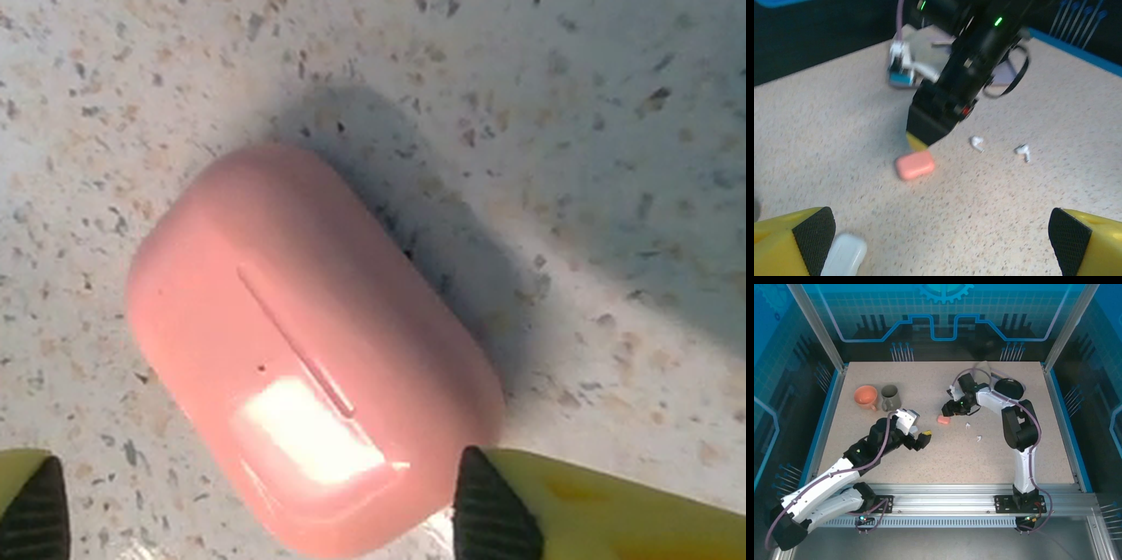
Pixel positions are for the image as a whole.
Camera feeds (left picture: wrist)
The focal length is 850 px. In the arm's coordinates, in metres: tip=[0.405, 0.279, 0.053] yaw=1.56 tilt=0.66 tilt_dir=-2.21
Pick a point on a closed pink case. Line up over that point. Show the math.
Closed pink case: pixel (311, 339)
Spot straight below the gripper: (356, 420)
Offset right in the picture ≈ -0.007 m
Offset up in the picture ≈ 0.010 m
Picture right, in the arm's axes = (cos(yaw), sin(yaw)) = (cos(1.56), sin(1.56)) = (0.011, 1.000)
Picture up, in the arm's axes = (-sin(yaw), cos(yaw)) = (-1.000, 0.011)
Move = offset right * picture right + offset up * picture up = -0.007 * (0.011, 1.000) + 0.010 * (-1.000, 0.011) = (-0.010, -0.007) m
Goal = tip + move = (0.405, 0.279) + (-0.010, -0.007) = (0.395, 0.272) m
Length of the move = sqrt((-0.010)^2 + (-0.007)^2) = 0.012 m
Lined up before the move (within 0.02 m)? 0.012 < 0.02, so yes
